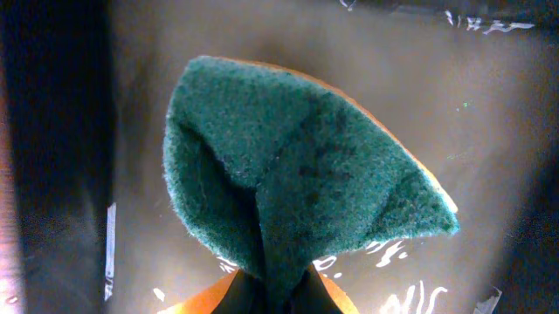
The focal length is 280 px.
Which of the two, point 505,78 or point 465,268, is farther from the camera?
point 465,268

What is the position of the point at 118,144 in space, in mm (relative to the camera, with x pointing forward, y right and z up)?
(112, -64, 5)

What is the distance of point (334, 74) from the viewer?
0.338 ft

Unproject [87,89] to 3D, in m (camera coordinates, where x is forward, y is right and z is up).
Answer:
(0.106, -0.073, 0.026)

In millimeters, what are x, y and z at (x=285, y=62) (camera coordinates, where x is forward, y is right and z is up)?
(102, 2, 34)

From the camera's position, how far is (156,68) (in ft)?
0.341

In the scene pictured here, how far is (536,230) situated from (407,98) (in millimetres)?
78

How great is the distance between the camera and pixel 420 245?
12.1cm

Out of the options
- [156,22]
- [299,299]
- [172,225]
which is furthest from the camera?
[172,225]

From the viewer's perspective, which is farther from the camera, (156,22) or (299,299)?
(156,22)

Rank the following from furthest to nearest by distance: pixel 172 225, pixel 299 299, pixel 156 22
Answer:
pixel 172 225
pixel 156 22
pixel 299 299

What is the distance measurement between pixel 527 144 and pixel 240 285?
118 mm

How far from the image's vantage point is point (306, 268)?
7.5 centimetres

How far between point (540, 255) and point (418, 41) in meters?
0.101

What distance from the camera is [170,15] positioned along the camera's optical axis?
9.9 centimetres

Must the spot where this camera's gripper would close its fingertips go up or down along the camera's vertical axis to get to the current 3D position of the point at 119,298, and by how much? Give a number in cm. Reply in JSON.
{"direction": "down", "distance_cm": 3.3}

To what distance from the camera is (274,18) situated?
0.324 ft

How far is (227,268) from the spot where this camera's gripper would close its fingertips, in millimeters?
41

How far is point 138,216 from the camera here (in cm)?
12.0

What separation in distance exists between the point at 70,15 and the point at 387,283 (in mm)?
165

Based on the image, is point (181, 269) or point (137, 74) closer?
point (137, 74)

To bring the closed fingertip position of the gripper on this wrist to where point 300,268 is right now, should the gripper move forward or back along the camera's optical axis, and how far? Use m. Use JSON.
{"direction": "back", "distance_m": 0.020}

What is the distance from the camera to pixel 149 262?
12.6 cm

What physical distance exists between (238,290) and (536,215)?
12.4cm

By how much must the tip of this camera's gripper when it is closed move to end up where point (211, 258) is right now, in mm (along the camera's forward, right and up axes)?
(29, -29, -11)

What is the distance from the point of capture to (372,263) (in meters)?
0.124

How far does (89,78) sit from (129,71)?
16 millimetres
